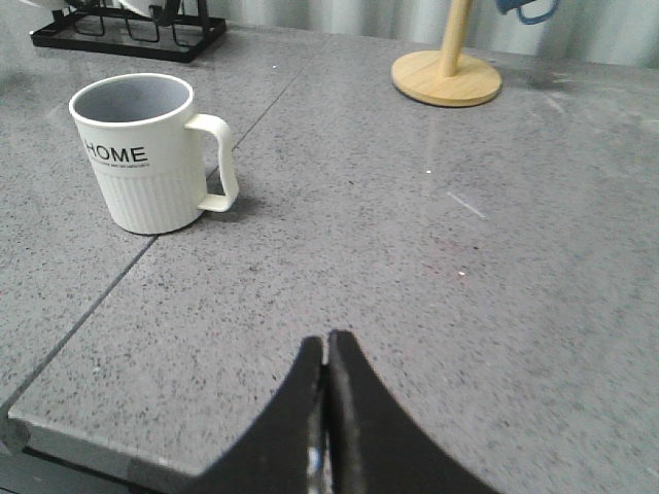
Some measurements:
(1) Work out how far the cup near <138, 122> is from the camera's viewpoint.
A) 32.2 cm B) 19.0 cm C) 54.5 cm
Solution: A
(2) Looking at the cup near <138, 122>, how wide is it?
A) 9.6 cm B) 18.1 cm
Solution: A
